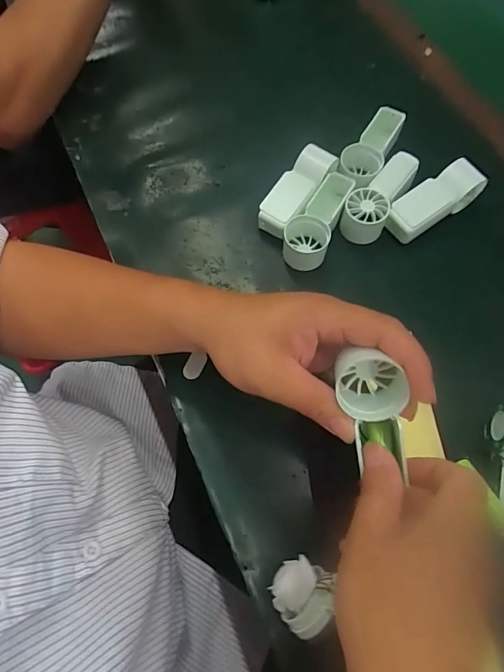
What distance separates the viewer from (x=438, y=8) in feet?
2.996

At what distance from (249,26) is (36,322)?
1.678ft

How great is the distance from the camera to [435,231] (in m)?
0.414

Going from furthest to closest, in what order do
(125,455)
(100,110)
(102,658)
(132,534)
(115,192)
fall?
1. (100,110)
2. (115,192)
3. (125,455)
4. (132,534)
5. (102,658)

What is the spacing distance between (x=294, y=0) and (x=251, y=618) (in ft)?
2.438

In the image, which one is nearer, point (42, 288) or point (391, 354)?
point (391, 354)

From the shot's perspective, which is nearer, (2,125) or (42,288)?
(42,288)

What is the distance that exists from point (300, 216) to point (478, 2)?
3.122 ft

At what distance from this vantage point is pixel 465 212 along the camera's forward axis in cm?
40.9

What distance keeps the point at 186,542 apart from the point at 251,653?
5.07 inches

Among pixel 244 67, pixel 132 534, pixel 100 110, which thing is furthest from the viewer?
pixel 244 67

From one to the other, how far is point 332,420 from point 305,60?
0.604 m

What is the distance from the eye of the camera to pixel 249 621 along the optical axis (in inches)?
17.25

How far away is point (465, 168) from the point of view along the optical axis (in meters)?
0.382

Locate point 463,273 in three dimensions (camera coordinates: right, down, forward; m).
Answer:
(0.221, -0.066, 0.439)

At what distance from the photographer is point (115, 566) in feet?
0.924

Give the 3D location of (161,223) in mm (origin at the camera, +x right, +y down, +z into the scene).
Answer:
(-90, -112, 419)

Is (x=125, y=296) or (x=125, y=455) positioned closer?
(x=125, y=296)

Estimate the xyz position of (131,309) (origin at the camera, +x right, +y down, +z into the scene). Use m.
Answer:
(-0.084, -0.019, 0.295)

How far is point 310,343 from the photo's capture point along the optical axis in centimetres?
24.5

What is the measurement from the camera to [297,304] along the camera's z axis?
0.821 feet

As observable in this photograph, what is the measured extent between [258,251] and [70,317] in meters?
0.182

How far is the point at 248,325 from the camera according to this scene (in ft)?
0.812
